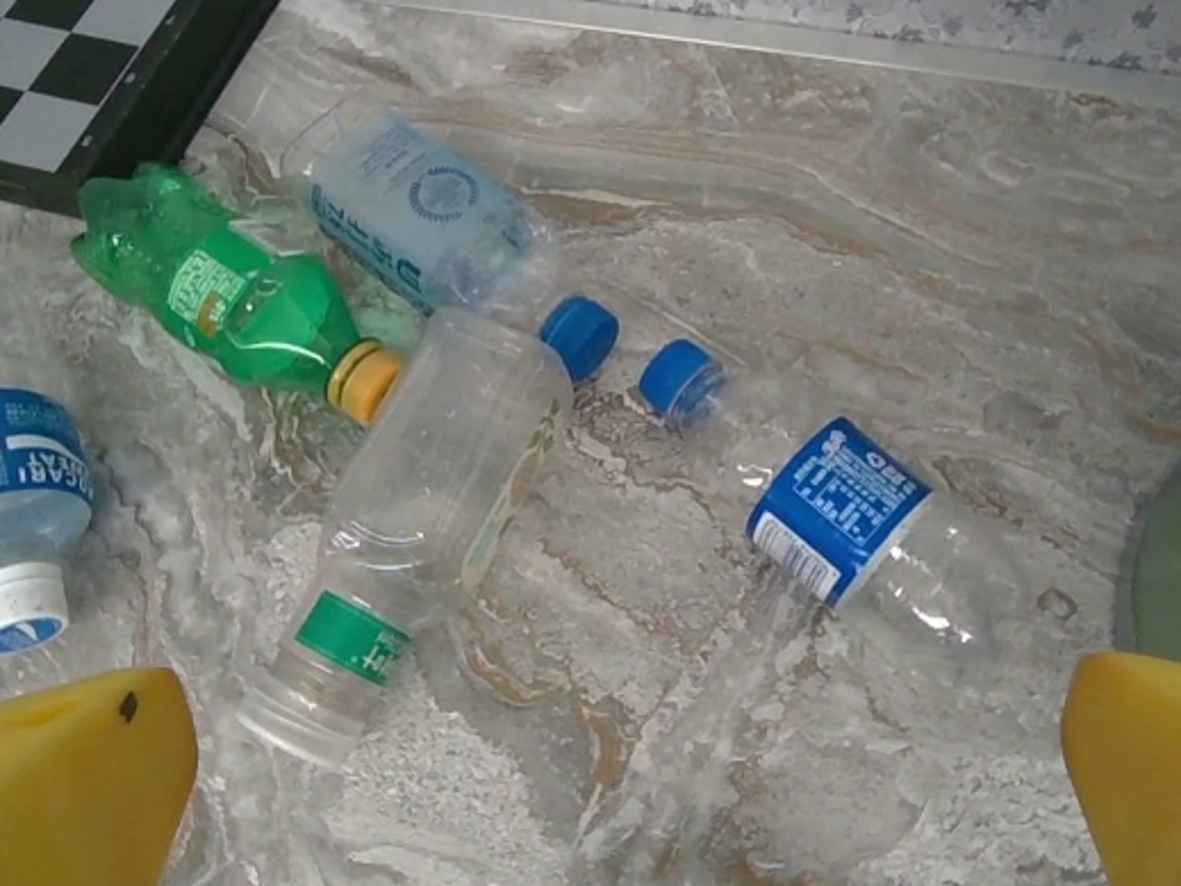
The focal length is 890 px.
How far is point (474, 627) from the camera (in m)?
0.341
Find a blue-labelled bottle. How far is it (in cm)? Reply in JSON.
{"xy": [868, 515], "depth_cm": 29.6}
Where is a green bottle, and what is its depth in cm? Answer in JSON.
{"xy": [233, 288], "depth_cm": 34.3}
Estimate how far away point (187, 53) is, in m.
0.439
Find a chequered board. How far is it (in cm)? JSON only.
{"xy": [26, 48], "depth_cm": 43.3}
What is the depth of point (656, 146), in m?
0.443
